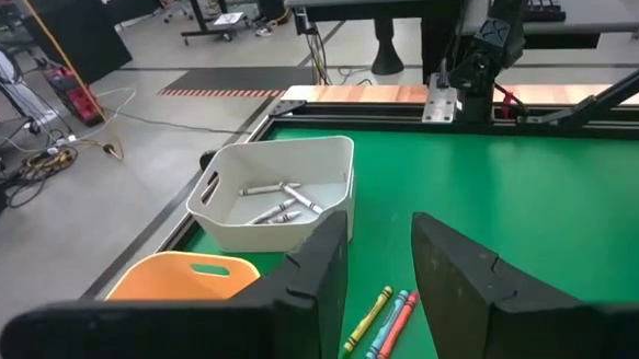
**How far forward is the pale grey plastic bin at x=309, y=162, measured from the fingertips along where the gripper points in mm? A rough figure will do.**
383

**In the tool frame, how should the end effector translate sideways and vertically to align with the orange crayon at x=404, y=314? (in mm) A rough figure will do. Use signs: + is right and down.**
(+45, +203)

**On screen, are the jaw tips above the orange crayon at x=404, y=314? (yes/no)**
yes

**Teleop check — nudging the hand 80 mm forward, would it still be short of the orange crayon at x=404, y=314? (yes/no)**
yes

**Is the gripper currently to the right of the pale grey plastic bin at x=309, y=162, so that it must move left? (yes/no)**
yes

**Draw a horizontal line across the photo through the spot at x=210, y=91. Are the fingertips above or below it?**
below

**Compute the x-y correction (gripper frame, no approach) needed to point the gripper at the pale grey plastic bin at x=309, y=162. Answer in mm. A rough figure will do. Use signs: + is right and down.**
(-67, +115)

